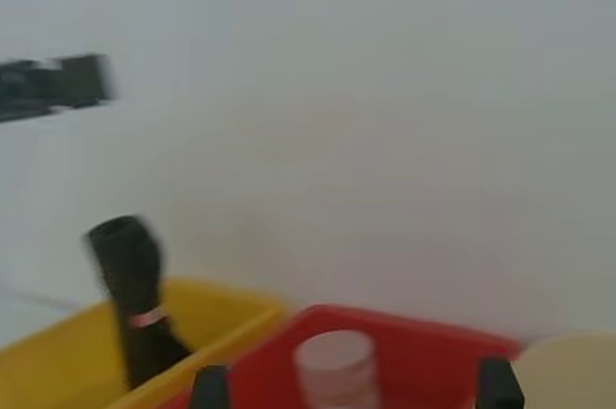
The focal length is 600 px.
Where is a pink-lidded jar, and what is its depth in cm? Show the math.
Position in the image: (335, 364)
Edge pixels: (308, 402), (378, 394)
Apparent size = √((378 - 308)² + (402 - 394)²) = 70 px
Real size ≈ 4.6 cm
Depth = focal length · real size / apparent size = 600 · 4.6 / 70 = 39.4 cm
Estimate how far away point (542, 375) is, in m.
0.368
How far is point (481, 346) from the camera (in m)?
0.395
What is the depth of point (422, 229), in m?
0.422
